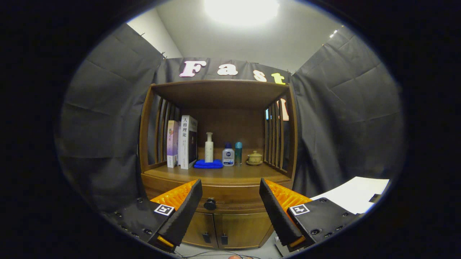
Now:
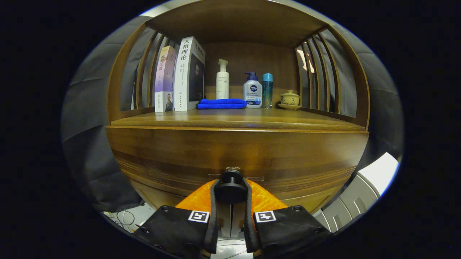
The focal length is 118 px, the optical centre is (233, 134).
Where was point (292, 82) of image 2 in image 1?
[260, 139]
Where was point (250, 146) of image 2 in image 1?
[218, 192]
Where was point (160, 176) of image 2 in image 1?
hidden
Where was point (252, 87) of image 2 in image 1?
[227, 153]
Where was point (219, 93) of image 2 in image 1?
[207, 156]
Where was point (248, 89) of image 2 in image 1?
[225, 155]
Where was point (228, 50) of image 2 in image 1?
[214, 115]
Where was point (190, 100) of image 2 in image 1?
[189, 162]
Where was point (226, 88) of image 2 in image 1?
[211, 153]
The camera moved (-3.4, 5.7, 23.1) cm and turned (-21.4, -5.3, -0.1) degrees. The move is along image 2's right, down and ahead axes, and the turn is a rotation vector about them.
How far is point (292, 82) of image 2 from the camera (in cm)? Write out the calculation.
Match in image 1: (260, 139)
Lens distortion: too large to triangulate
Depth by eye ≈ 41.1 cm
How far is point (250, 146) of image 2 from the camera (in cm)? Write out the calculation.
Match in image 1: (218, 192)
Lens distortion: too large to triangulate
Depth by eye ≈ 14.0 cm
